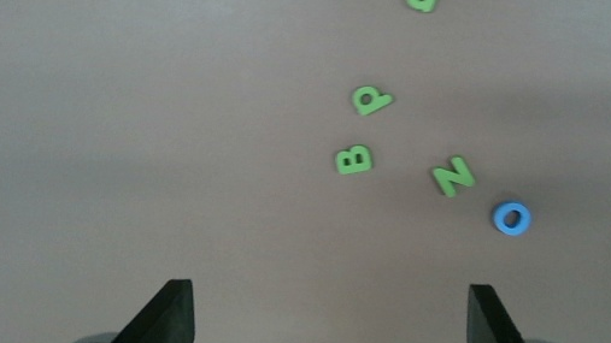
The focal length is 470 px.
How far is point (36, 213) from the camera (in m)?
0.467
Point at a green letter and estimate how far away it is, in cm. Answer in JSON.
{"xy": [459, 176], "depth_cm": 44.1}
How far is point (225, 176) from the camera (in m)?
0.453
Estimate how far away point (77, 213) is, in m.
0.465
